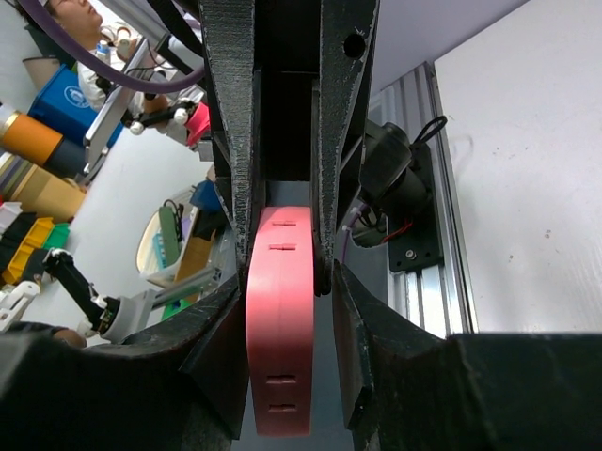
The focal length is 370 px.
### So how far away from us is point (52, 165) in this picture?
220.0cm.

### So how far away from us is point (475, 225) in this picture?
43.0cm.

### So how far away from us is point (569, 199) in this picture?
36.8cm.

### So how far away from us is point (106, 187) in this picture?
211.1cm.

### So how far away from us is point (244, 349) in this picture?
11.7cm.

### So how far away from us is point (277, 311) in this picture?
9.1cm.

### Guess how far point (238, 424) is from the lens.
11.0cm.

### how far between point (244, 349) and point (52, 165)
260.8cm.

